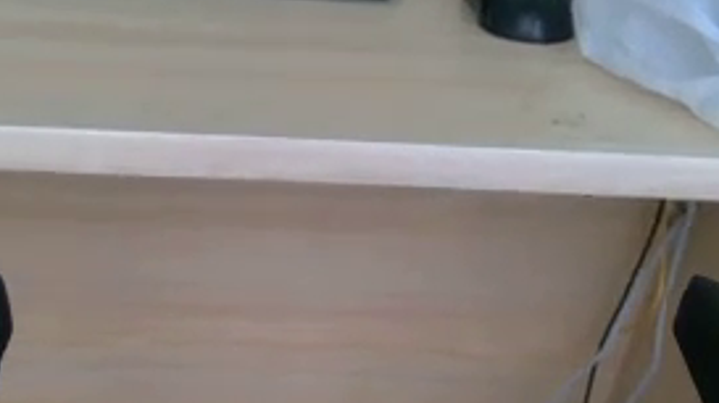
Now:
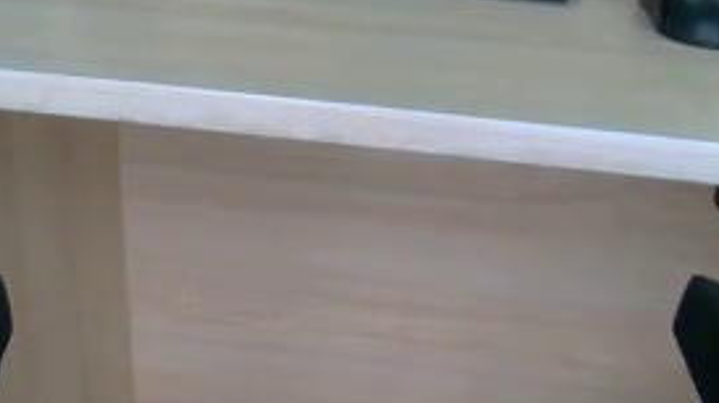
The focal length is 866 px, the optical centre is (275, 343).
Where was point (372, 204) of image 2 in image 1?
[228, 210]
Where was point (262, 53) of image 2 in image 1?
[52, 77]
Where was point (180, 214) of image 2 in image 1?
[27, 235]
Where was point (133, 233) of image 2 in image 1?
out of view
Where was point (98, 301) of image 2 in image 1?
out of view
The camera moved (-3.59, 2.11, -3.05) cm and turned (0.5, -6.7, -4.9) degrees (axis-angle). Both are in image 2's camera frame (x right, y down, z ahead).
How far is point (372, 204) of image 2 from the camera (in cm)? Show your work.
Same point in image 1: (228, 210)
Lens distortion: small
With the camera's turn undone = (228, 210) rotated by (-0.5, 6.7, 4.9) degrees = (340, 218)
Shift in x = 340 − 372 = -32 px
Pixels from centre = 340 − 275 = 65 px
Depth = (focal length × move right − pixels from centre × move ahead) ÷ shift = (866 × (-3.59) − 65 × (-3.05)) ÷ (-32) = (-3108.94 − (-198.25)) ÷ (-32) = -2910.69 ÷ (-32) = 91.0 cm
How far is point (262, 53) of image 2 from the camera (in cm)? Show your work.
Same point in image 1: (52, 77)
Lens distortion: small
With the camera's turn undone = (52, 77) rotated by (-0.5, 6.7, 4.9) degrees = (180, 77)
Shift in x = 180 − 262 = -82 px
Pixels from centre = 180 − 275 = -95 px
Depth = (focal length × move right − pixels from centre × move ahead) ÷ shift = (866 × (-3.59) − (-95) × (-3.05)) ÷ (-82) = (-3108.94 − 289.75) ÷ (-82) = -3398.69 ÷ (-82) = 41.4 cm
